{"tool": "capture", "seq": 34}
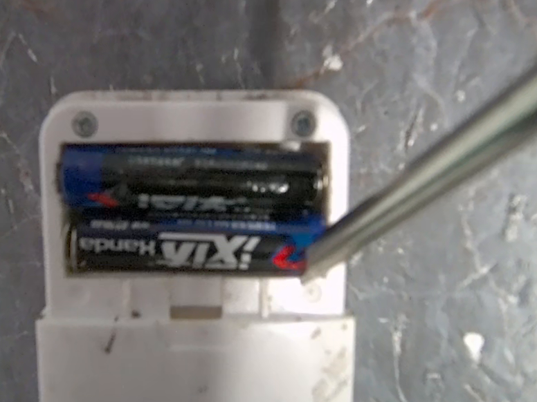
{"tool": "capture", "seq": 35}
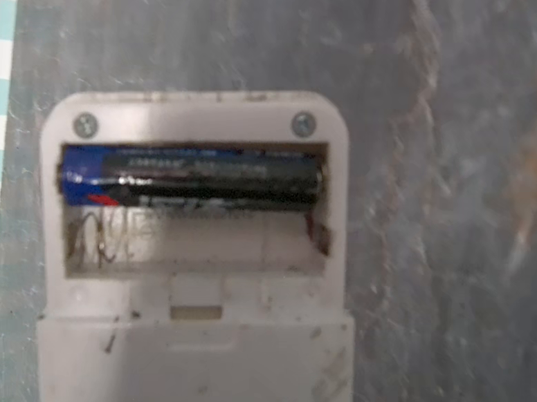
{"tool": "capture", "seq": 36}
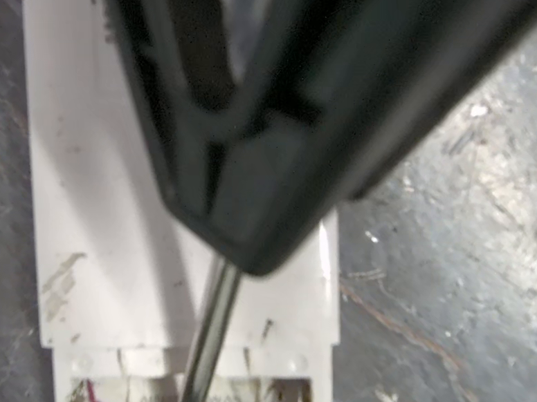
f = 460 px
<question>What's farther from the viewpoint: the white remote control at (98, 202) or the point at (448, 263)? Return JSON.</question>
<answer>{"answer": "point at (448, 263)"}</answer>
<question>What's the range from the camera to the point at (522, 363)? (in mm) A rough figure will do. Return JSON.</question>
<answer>{"answer_mm": 106}</answer>
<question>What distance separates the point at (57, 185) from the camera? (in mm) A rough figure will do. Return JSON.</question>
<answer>{"answer_mm": 78}</answer>
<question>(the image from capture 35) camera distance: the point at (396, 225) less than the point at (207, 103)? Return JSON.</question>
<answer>{"answer": false}</answer>
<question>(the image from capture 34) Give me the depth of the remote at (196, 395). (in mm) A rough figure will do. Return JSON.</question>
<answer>{"answer_mm": 79}</answer>
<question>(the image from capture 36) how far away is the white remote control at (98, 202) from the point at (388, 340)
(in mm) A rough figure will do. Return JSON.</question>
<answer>{"answer_mm": 65}</answer>
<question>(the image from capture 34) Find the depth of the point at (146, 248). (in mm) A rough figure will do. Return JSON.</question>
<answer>{"answer_mm": 77}</answer>
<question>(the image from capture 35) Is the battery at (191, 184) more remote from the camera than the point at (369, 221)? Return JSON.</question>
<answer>{"answer": false}</answer>
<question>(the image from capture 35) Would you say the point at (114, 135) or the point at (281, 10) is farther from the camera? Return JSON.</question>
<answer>{"answer": "point at (281, 10)"}</answer>
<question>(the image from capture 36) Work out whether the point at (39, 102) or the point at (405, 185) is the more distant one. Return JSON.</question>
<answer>{"answer": "point at (405, 185)"}</answer>
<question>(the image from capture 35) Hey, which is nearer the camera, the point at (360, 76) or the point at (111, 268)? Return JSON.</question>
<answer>{"answer": "point at (111, 268)"}</answer>
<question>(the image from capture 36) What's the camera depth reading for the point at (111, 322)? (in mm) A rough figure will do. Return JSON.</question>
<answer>{"answer_mm": 80}</answer>
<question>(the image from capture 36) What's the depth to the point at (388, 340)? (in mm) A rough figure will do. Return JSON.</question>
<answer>{"answer_mm": 103}</answer>
